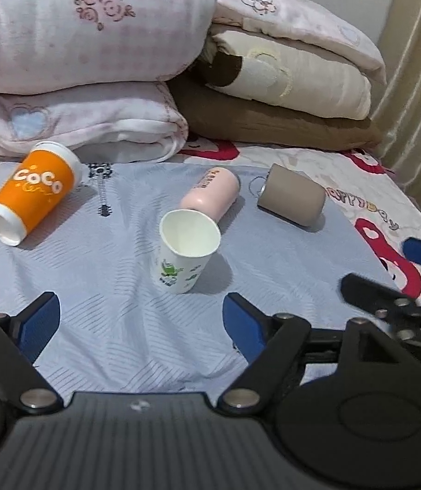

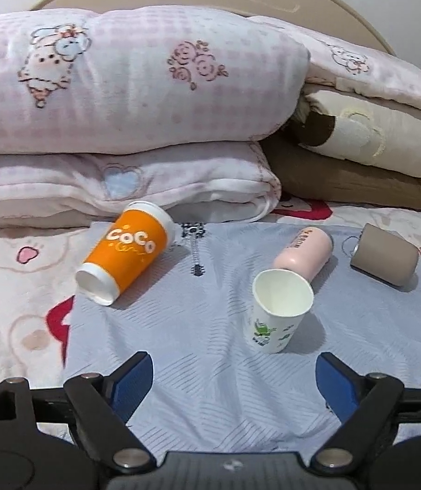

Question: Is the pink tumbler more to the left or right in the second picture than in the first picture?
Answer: right

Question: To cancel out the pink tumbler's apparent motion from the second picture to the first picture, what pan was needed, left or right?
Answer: left

